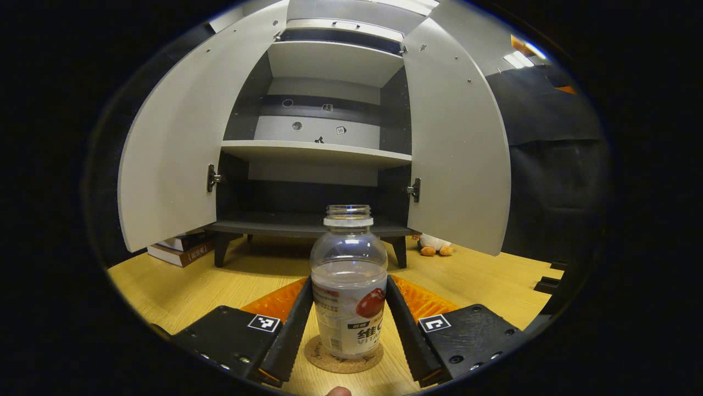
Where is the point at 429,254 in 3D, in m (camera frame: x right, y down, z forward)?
(0.254, 0.197, 0.503)

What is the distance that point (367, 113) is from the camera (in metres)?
0.615

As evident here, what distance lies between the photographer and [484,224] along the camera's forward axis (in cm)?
20.7

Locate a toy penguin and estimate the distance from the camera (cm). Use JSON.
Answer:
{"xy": [434, 245], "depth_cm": 51.2}

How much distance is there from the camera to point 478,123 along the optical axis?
0.664 ft

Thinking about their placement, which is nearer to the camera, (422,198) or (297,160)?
(422,198)

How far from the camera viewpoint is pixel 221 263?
0.989ft

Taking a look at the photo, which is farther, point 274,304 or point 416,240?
point 416,240

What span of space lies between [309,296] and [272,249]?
1.421ft

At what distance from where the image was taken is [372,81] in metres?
0.560

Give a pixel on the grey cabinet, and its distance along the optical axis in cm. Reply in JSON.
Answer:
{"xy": [318, 148], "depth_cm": 33.0}

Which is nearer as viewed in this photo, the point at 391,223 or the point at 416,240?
the point at 391,223

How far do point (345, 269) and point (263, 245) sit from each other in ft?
1.647

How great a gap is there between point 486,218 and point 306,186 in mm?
504

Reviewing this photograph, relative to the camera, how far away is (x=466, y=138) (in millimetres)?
236

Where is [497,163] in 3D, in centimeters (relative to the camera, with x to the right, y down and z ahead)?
(21.0, -6.1, 18.1)

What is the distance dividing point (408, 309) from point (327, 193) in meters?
0.520

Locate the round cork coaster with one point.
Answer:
[344, 357]

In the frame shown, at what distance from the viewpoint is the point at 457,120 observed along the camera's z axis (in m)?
0.247

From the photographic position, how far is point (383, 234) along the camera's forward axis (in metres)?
0.370
